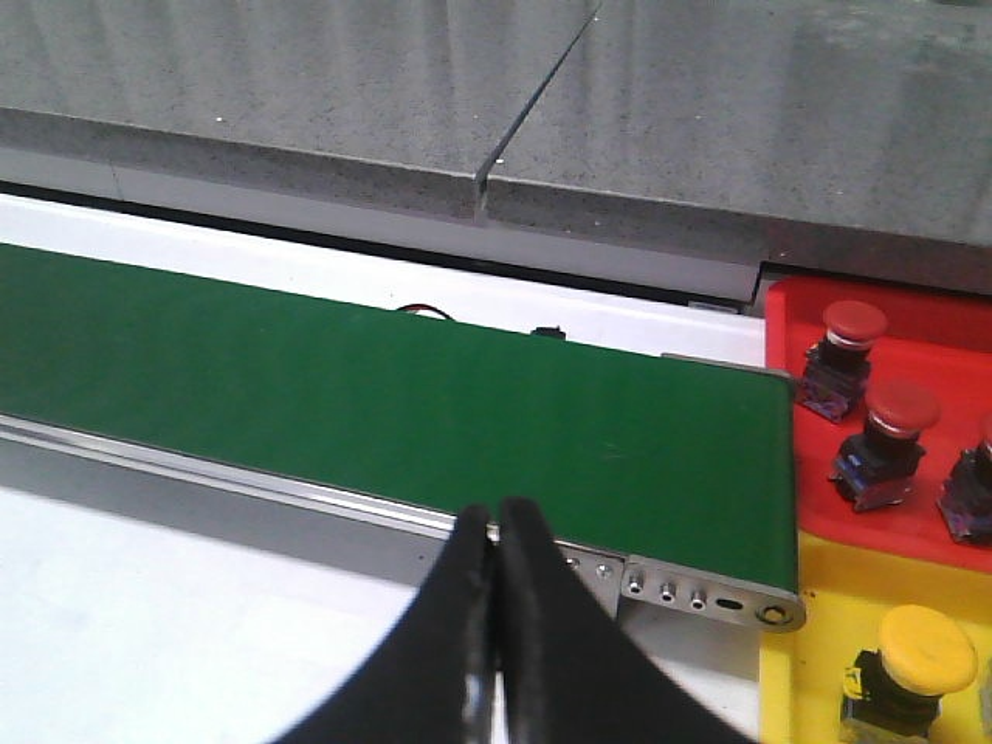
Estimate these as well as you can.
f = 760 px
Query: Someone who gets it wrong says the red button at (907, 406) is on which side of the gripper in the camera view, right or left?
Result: left
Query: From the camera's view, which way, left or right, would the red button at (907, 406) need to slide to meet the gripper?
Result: left
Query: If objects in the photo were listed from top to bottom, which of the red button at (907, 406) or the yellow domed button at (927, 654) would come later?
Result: the yellow domed button
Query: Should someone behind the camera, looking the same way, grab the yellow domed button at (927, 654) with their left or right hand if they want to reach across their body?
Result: left
